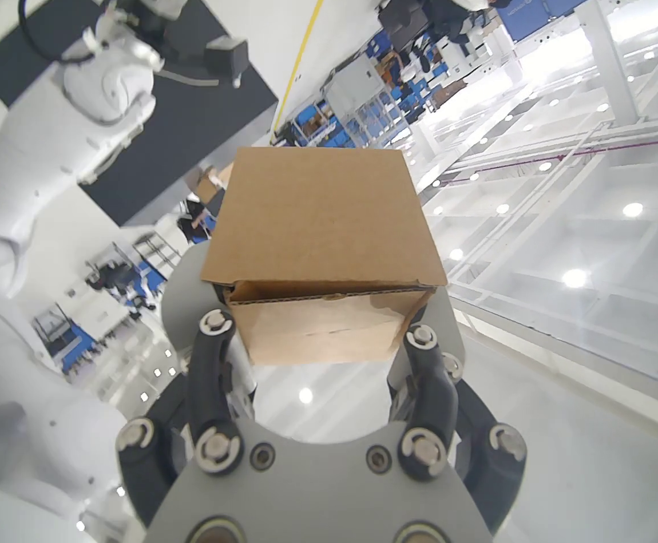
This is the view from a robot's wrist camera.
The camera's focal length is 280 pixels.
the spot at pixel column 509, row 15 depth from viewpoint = 4.98 m
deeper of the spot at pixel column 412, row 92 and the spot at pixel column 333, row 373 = the spot at pixel column 333, row 373
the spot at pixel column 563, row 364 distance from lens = 4.70 m
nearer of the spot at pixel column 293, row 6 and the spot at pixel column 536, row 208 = the spot at pixel column 293, row 6
